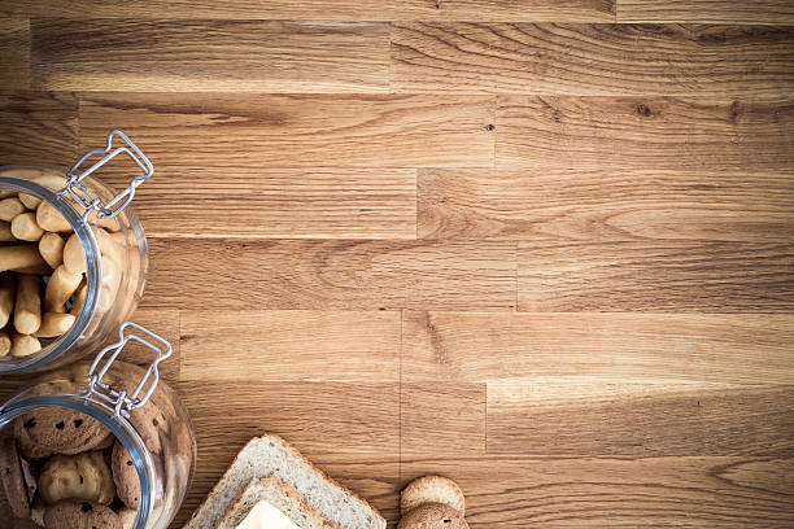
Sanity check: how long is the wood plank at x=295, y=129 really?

30.6 centimetres

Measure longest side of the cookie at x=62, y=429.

5.7 centimetres

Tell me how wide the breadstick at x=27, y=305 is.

1.6 centimetres

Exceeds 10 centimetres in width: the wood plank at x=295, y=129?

no

